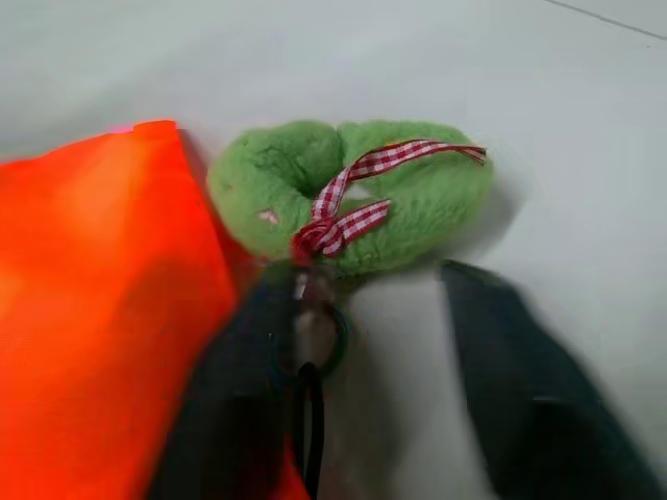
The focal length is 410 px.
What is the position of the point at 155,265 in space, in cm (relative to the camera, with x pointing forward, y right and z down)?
(9.4, -4.0, 0.3)

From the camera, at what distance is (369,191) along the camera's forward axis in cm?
10.5

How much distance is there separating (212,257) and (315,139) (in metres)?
0.049

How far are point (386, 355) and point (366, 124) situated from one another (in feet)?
0.233

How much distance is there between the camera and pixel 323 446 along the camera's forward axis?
0.297 ft

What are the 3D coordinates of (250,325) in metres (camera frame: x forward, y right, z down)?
(0.070, -0.013, 0.013)

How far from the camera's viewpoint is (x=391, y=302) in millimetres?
111

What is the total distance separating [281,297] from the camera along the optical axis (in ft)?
0.260

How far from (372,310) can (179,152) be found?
0.077m

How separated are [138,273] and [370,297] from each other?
0.194 ft

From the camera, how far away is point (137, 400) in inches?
2.82

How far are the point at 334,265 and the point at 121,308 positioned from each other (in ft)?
0.155

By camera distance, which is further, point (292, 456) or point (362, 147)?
point (362, 147)

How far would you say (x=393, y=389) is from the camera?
9.6 cm

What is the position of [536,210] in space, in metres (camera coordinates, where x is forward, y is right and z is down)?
(0.121, 0.063, -0.012)

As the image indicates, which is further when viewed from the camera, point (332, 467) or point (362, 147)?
point (362, 147)

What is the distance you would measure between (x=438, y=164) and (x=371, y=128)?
2.6 cm

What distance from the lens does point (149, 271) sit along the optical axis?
9.3 centimetres

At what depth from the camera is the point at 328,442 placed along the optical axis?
9.1 centimetres

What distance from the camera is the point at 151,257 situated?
96mm
